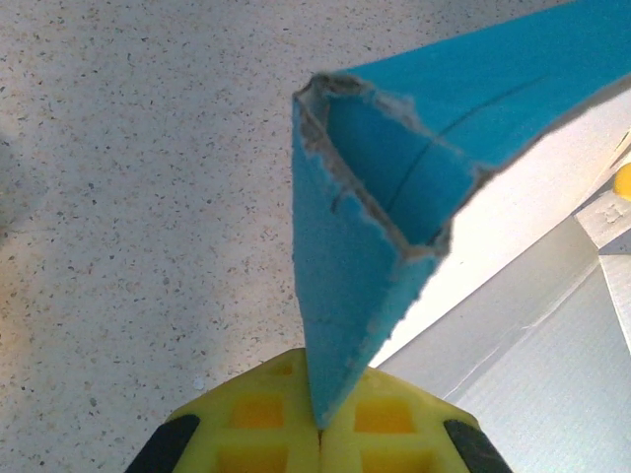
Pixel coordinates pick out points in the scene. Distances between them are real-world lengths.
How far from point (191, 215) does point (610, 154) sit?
25.2 cm

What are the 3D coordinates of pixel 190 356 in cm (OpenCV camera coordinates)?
(-8.3, 8.0, 25.4)

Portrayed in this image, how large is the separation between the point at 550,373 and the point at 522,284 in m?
0.05

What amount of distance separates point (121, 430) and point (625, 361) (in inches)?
11.75

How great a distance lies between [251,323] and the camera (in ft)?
0.87

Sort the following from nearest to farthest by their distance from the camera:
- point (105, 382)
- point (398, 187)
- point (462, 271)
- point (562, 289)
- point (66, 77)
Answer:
point (398, 187), point (462, 271), point (562, 289), point (105, 382), point (66, 77)

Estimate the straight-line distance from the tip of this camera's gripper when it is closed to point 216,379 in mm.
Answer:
185

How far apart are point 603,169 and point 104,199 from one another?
30.5cm

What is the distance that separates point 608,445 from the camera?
0.19 metres

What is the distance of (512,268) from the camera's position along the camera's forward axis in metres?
0.20

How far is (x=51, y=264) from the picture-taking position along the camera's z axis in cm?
24.9

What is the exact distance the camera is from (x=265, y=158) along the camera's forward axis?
290 millimetres

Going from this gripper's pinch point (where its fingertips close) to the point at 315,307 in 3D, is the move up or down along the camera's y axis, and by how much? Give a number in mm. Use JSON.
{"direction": "up", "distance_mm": 23}

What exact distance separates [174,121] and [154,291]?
0.12 metres

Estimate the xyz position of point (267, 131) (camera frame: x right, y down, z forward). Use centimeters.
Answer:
(-3.7, -8.0, 29.4)

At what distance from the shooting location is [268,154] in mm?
291

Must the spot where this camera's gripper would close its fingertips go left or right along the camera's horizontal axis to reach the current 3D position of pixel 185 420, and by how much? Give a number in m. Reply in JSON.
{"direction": "left", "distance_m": 0.022}

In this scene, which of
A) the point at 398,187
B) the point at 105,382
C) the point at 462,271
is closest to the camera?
the point at 398,187

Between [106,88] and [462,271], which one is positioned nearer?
[462,271]

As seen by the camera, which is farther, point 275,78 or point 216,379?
point 275,78

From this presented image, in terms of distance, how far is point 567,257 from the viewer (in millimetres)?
213

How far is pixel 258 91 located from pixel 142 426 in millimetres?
250

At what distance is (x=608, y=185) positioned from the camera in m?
0.21

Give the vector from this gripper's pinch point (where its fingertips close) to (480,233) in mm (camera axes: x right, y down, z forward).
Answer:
(71, -36, 74)

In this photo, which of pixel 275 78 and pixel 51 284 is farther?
pixel 275 78

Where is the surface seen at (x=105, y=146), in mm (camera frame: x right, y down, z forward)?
(-149, -63, 269)

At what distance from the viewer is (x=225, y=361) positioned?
25.8 cm
